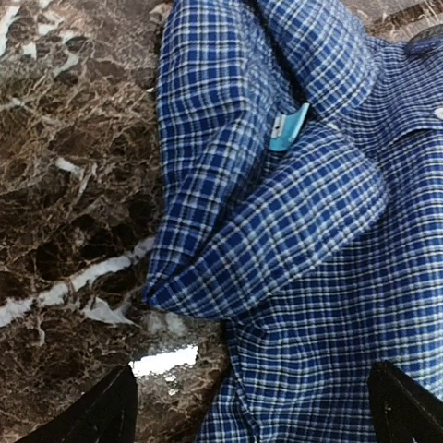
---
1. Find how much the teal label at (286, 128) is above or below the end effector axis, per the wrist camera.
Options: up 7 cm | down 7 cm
up 7 cm
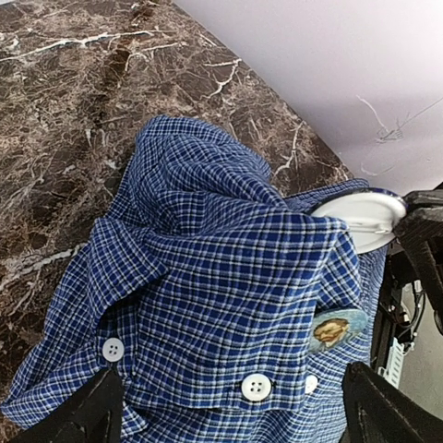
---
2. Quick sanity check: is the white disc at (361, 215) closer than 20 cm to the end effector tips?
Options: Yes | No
Yes
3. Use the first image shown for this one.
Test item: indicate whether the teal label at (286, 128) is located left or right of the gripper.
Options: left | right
right
